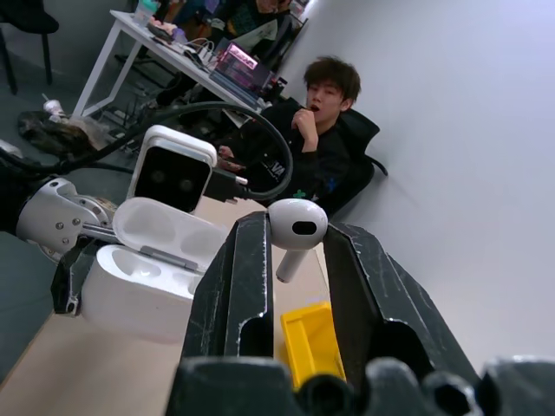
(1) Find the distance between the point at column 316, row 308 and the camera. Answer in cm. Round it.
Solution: 44
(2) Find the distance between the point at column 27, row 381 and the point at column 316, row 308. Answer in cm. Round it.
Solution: 30
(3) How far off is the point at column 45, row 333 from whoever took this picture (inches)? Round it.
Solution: 11
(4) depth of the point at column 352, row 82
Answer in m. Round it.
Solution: 1.17
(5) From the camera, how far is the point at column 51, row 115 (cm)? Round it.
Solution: 158
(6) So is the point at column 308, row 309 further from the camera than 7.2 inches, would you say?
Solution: Yes
